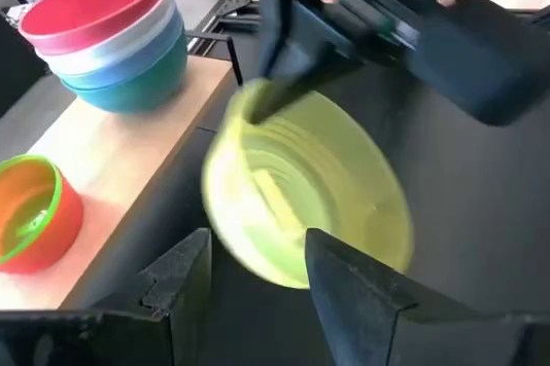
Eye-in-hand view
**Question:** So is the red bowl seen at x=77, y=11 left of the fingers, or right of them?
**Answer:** Left

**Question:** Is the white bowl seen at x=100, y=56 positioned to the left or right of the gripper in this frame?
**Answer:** Left

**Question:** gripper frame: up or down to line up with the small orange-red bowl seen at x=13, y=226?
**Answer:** Down

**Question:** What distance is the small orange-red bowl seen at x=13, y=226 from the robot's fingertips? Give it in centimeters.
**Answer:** 32.5 cm

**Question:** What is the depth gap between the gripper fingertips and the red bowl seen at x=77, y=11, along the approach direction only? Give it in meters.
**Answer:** 0.326 m

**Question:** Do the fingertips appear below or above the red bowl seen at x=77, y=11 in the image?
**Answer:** Below

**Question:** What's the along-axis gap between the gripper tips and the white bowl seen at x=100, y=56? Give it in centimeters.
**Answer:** 22.3 cm

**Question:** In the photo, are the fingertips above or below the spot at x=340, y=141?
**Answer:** Below

